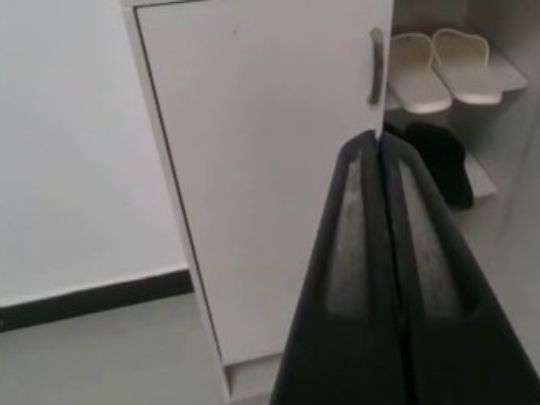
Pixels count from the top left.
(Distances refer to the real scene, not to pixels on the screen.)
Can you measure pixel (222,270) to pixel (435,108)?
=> Just about 35.6 centimeters.
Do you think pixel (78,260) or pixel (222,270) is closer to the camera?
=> I'd say pixel (222,270).
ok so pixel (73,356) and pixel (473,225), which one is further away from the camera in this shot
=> Pixel (73,356) is deeper.
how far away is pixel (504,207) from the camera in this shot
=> 88.9 centimeters.
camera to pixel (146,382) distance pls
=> 110.0 centimeters, roughly.
